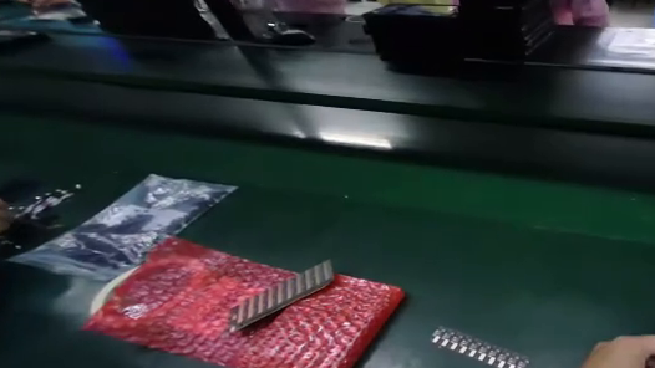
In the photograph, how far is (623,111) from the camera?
32.68 inches

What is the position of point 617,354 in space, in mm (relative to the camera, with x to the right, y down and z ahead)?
(191, 169, 222)

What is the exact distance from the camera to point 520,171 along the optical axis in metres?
0.548

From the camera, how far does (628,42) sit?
816 millimetres

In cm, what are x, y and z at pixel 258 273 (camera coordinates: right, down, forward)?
(-6.8, 13.5, 53.7)

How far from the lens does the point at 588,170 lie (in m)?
0.496

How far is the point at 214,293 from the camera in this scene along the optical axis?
530 mm

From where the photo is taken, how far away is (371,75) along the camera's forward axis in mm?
1097

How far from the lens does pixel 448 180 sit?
583mm

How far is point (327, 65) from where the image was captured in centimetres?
119.7

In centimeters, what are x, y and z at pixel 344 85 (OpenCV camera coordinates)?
(4.3, -32.5, 108.5)

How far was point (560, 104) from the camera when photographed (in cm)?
90.7
